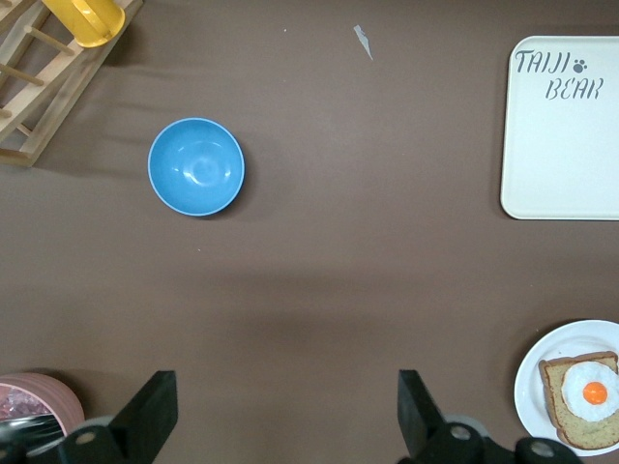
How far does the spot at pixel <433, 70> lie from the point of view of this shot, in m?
Around 0.550 meters
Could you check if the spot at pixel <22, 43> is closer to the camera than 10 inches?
No
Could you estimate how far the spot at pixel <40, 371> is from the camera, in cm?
Around 60.6 centimeters
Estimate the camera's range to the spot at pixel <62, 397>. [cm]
Around 55.9 centimeters
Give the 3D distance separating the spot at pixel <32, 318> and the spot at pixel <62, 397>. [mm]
Around 138 millimeters
